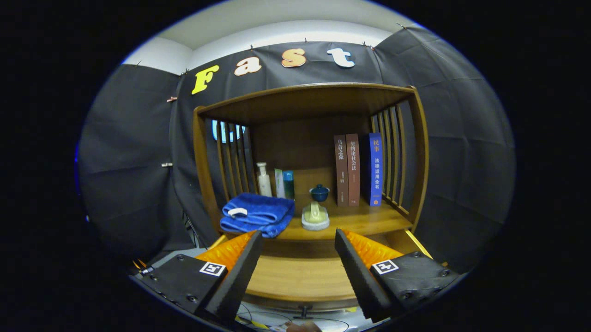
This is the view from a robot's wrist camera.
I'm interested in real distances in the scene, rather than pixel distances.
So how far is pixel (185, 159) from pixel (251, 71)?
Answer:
Just about 0.963 m.
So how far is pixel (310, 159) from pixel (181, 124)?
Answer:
Just about 1.188 m.
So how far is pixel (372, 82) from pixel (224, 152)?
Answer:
Just about 1.021 m.
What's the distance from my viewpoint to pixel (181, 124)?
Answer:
0.949 m from the camera.
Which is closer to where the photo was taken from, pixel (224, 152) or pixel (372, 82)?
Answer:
The nearer one is pixel (224, 152).
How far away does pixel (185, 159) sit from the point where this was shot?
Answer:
1.009 m.
